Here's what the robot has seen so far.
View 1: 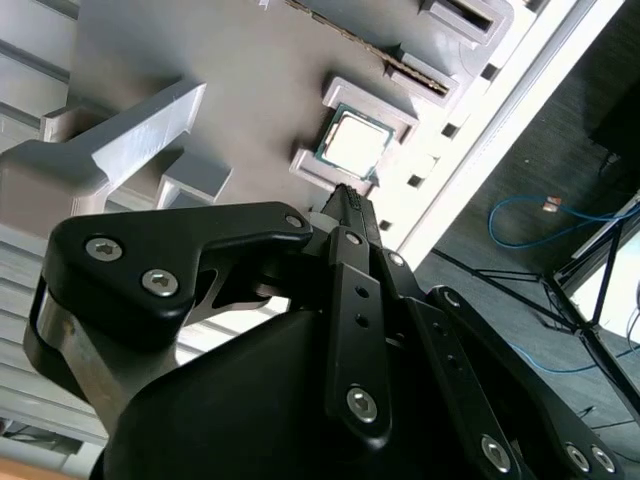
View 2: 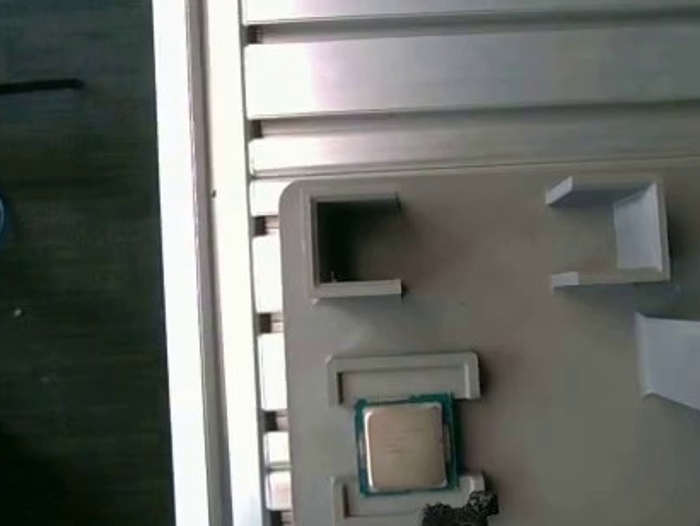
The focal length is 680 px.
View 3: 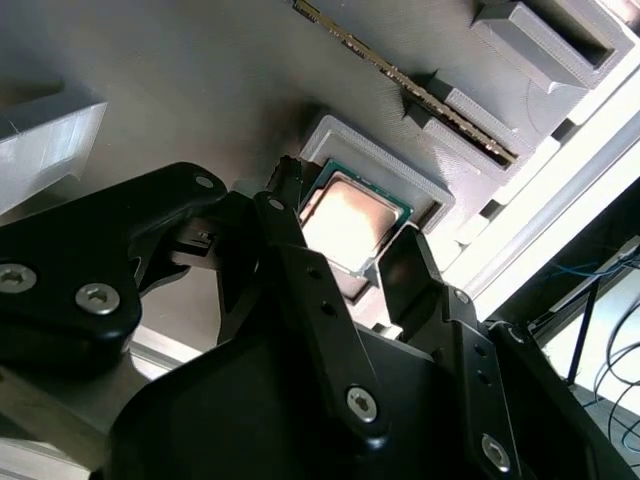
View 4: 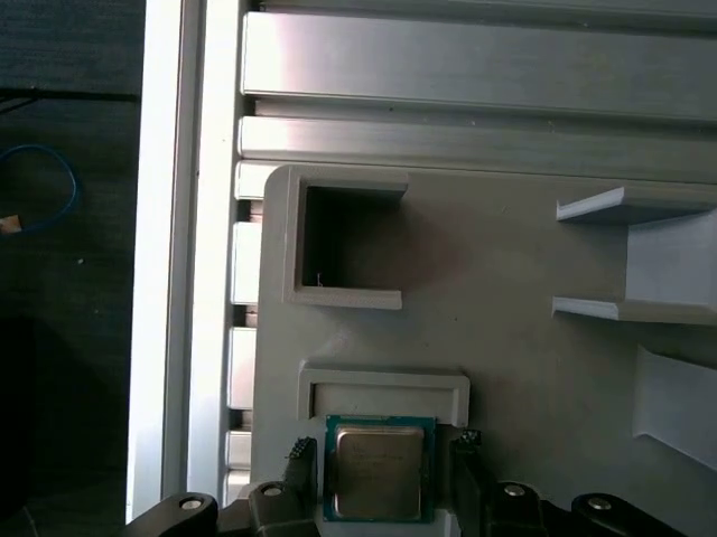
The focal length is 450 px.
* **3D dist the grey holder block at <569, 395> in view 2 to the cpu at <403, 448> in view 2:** 7.0 cm
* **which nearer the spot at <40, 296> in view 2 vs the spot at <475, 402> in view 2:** the spot at <475, 402> in view 2
